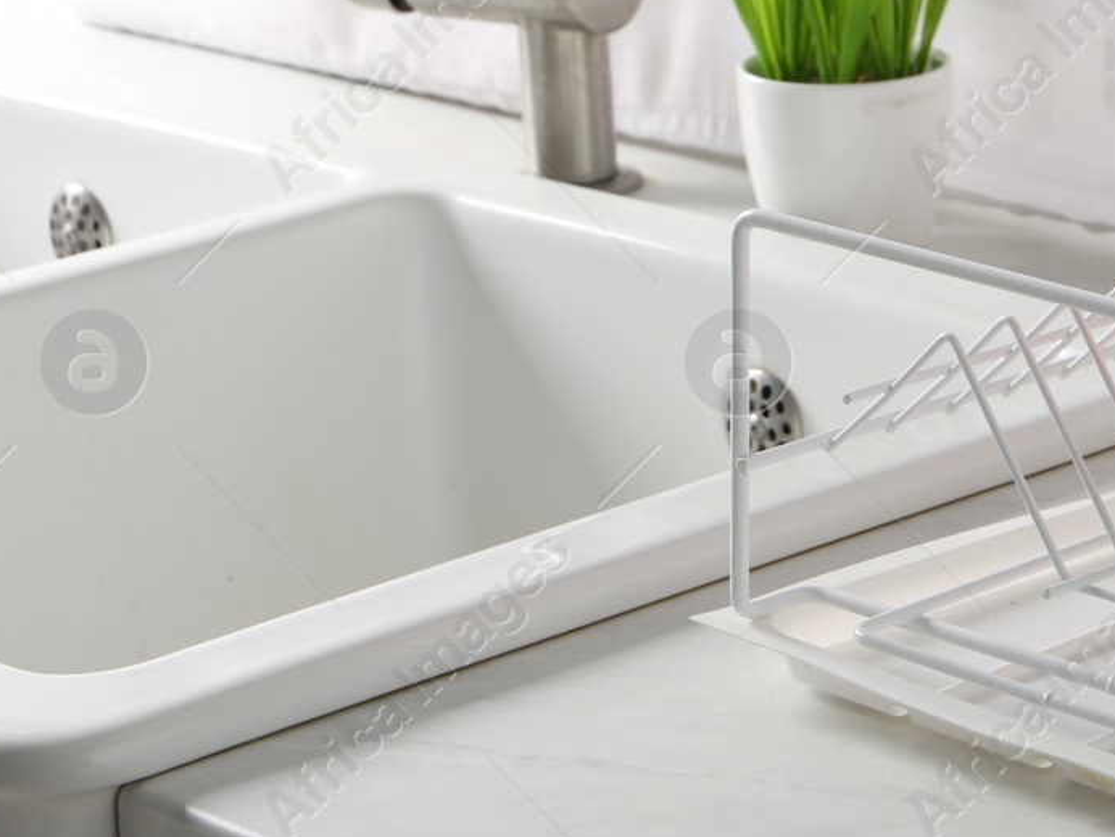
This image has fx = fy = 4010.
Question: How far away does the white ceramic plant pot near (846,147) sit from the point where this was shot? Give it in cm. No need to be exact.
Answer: That's 155 cm.

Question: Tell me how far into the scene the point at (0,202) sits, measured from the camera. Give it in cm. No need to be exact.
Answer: 180 cm or so.

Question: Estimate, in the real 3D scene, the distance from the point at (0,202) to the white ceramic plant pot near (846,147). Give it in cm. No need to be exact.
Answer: About 46 cm apart.

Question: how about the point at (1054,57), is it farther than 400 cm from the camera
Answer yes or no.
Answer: No.

